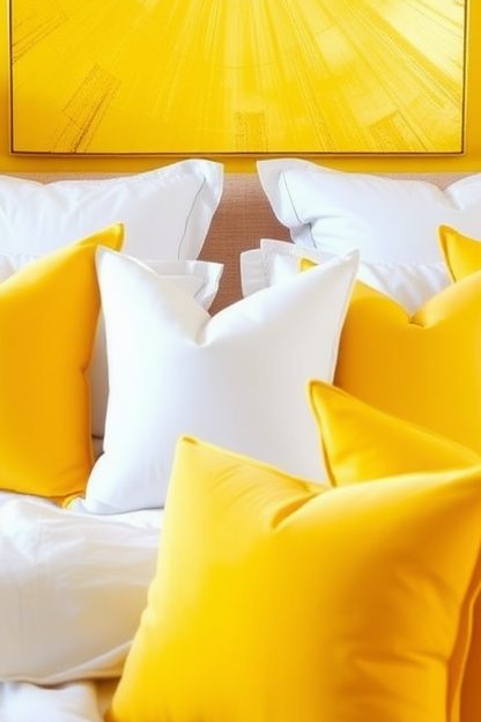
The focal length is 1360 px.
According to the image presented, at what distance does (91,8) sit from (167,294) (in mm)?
1163

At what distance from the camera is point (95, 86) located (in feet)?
10.7

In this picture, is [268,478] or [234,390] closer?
[268,478]

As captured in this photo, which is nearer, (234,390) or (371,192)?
(234,390)

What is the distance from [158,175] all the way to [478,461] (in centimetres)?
157

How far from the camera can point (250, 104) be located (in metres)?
3.28

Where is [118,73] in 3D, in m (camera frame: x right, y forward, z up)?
(-0.30, 3.26, 0.70)

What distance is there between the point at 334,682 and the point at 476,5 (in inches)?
87.9

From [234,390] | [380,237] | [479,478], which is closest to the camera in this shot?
[479,478]

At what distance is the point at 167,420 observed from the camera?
2256 millimetres

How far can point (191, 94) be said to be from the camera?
129 inches

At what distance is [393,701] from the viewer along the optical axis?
4.62 feet

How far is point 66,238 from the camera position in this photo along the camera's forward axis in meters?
2.86

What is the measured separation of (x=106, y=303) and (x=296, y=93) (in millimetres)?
1102

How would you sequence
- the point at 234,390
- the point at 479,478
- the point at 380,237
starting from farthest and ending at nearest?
the point at 380,237 > the point at 234,390 > the point at 479,478

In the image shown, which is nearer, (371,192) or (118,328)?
(118,328)

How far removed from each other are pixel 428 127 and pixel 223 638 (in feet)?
6.74

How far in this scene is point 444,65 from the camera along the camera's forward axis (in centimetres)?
325

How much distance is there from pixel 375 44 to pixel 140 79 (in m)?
0.58

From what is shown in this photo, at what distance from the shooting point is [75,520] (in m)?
1.90

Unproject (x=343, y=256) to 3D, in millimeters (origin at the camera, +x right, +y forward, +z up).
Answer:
(178, 2330, 180)

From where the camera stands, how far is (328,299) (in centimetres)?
229

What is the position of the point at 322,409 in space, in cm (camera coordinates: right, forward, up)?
(10, 162, -5)
